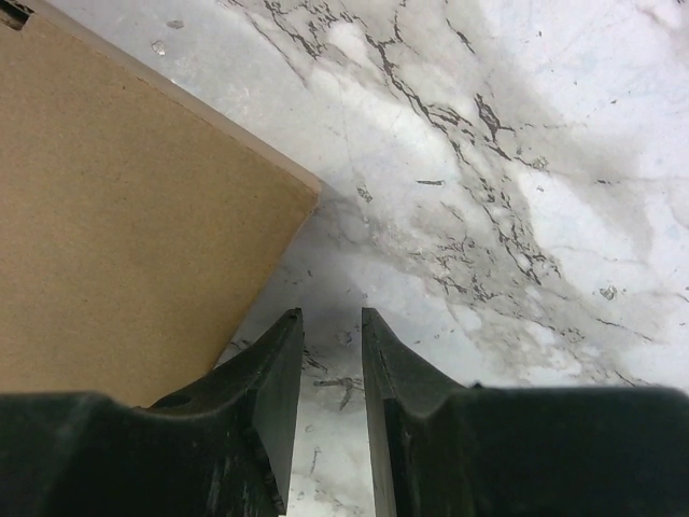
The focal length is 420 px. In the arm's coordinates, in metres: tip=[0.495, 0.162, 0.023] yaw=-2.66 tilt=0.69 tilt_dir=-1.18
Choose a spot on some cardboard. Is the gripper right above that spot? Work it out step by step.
Cardboard: at (152, 215)
Spot straight below the gripper: (330, 312)
Offset right in the image ≈ -0.053 m
Offset up in the image ≈ 0.038 m
Image right, in the arm's axes = (cos(yaw), sin(yaw)) = (cos(-2.66), sin(-2.66)) = (-0.886, -0.463)
Image up, in the arm's axes = (-sin(yaw), cos(yaw)) = (0.463, -0.886)
Move = offset right * image right + offset up * image up = -0.053 * (-0.886, -0.463) + 0.038 * (0.463, -0.886) = (0.065, -0.009) m
New position = tip + move = (0.495, 0.162) + (0.065, -0.009) = (0.560, 0.153) m
Distance to move = sqrt(0.065^2 + (-0.009)^2) = 0.066 m
Lined up (within 0.02 m)? 0.066 >= 0.02, so no
